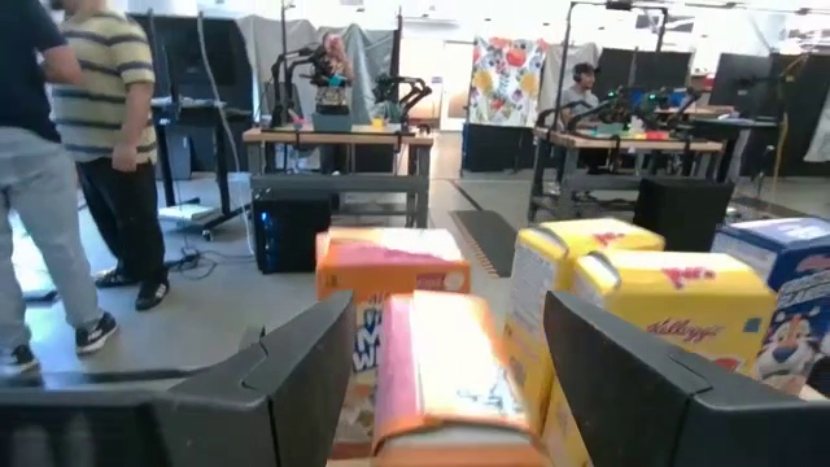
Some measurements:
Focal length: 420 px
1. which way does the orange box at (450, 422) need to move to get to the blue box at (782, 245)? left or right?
right
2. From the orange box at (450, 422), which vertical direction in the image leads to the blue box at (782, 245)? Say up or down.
up
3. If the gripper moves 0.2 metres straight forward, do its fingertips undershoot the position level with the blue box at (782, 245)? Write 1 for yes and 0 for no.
0
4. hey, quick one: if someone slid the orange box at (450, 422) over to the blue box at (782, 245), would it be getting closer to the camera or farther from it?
farther
